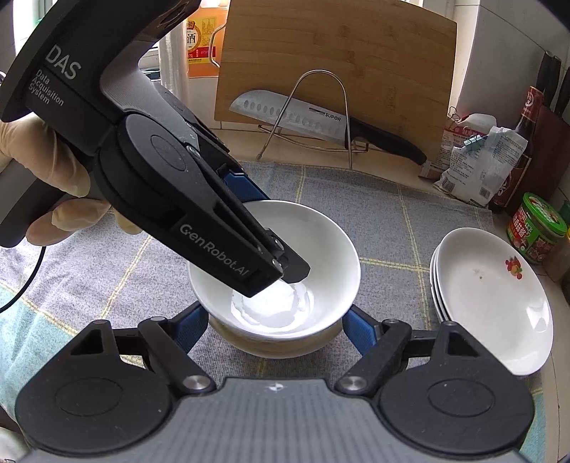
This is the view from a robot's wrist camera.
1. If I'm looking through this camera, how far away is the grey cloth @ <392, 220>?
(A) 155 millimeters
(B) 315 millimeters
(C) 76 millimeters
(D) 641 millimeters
(B) 315 millimeters
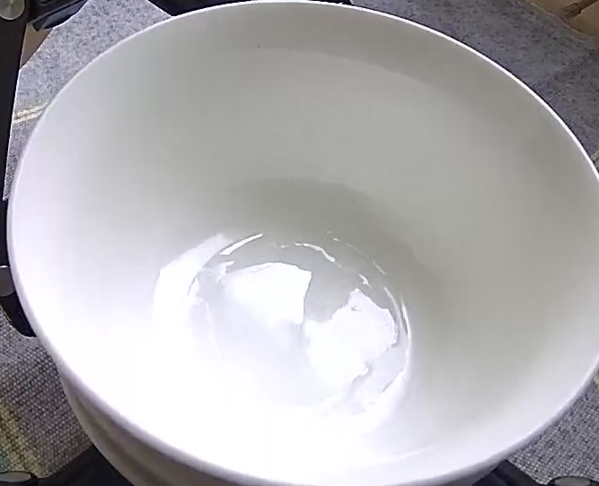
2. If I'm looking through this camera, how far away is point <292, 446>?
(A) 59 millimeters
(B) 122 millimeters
(B) 122 millimeters
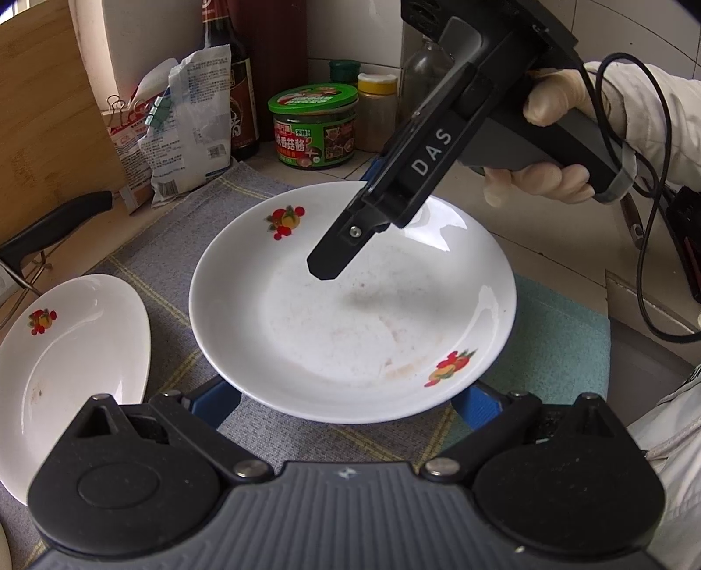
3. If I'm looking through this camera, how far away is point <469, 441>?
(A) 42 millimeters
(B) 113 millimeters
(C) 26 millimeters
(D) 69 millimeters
(D) 69 millimeters
